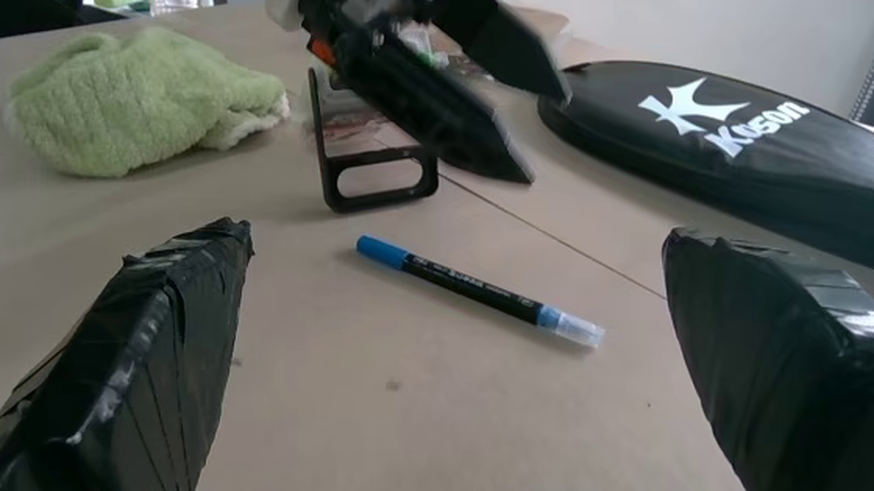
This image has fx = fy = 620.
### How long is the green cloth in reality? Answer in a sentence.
The physical length of the green cloth comes to roughly 15.7 cm.

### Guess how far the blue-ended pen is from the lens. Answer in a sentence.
The range from the camera to the blue-ended pen is 28.6 cm.

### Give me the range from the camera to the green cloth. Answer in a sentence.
The scene depth at the green cloth is 38.6 cm.

